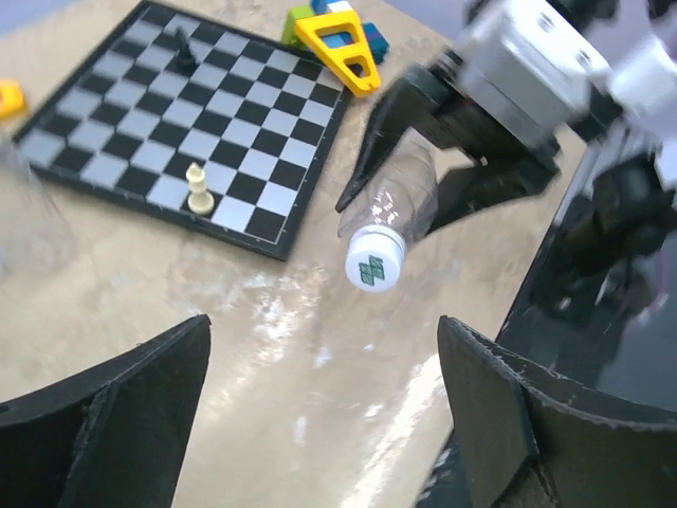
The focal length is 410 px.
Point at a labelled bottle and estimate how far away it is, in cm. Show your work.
Location: (388, 217)
Endpoints: (361, 193), (425, 232)
Apparent size = sqrt((425 - 361)**2 + (232 - 193)**2) = 75 px
Real size ~ 4.5 cm
Depth = focal length * real size / apparent size = 410 * 4.5 / 75 = 24.6 cm
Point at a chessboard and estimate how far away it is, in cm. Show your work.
Location: (255, 115)
Endpoints: (68, 78), (323, 166)
Apparent size = sqrt((323 - 68)**2 + (166 - 78)**2) = 270 px
Real size ~ 31.4 cm
Depth = focal length * real size / apparent size = 410 * 31.4 / 270 = 47.7 cm
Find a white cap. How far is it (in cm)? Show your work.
Location: (377, 249)
Endpoints: (366, 291), (383, 227)
Apparent size = sqrt((383 - 366)**2 + (291 - 227)**2) = 66 px
Real size ~ 3.5 cm
Depth = focal length * real size / apparent size = 410 * 3.5 / 66 = 21.7 cm
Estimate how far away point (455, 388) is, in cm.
12.6
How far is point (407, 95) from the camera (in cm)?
20.2
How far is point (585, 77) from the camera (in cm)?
13.9
